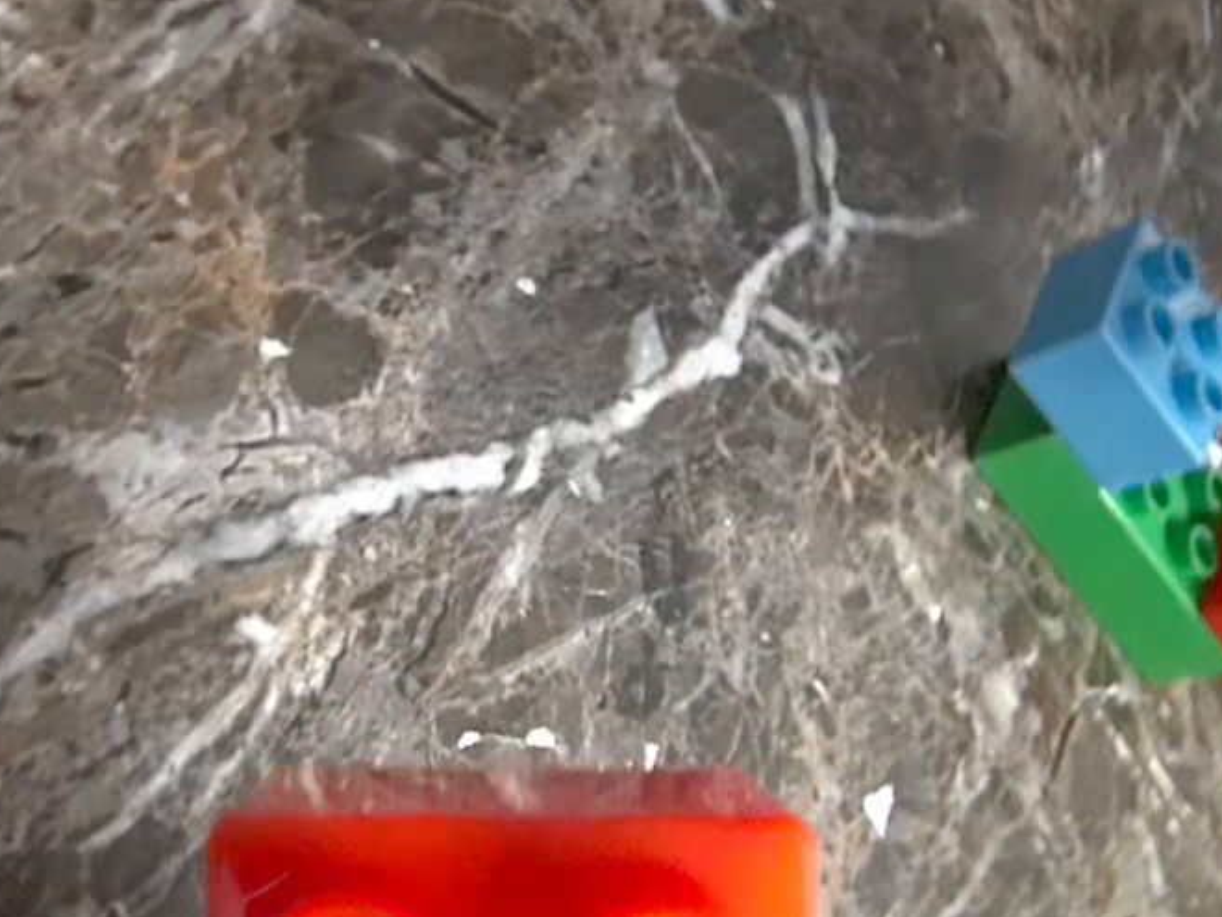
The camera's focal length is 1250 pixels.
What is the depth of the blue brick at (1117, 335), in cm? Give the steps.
Physical size ≈ 4.4 cm
Edges: (1059, 257), (1211, 460)
Apparent size = sqrt((1211 - 1059)^2 + (460 - 257)^2) = 254 px
Depth = focal length * physical size / apparent size = 1250 * 4.4 / 254 = 21.7 cm
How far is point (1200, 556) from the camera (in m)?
0.248
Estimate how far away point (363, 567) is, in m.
0.173
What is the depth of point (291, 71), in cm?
18.4
